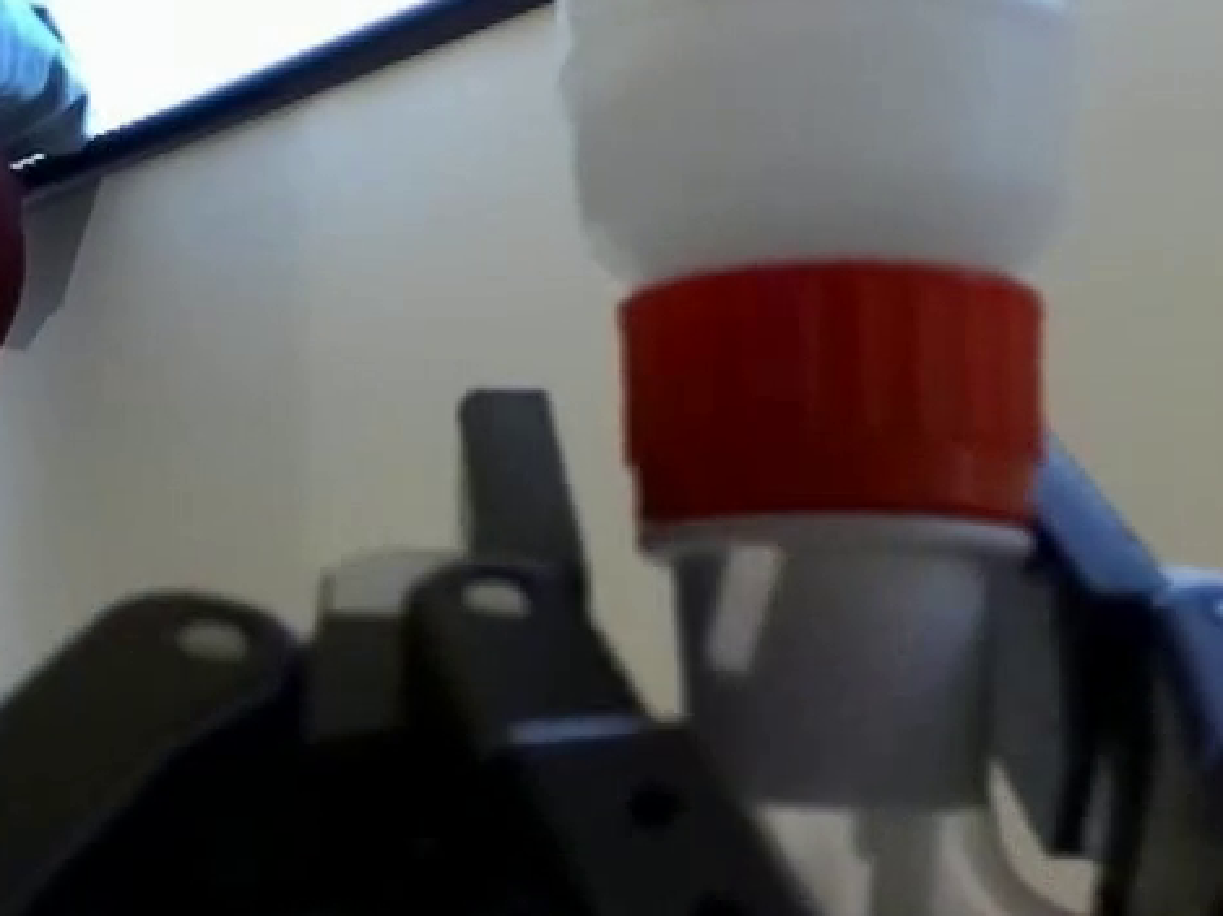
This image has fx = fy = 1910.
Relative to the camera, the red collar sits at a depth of 5.6in.
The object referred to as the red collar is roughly 1.3in long.
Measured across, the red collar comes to 0.7in.
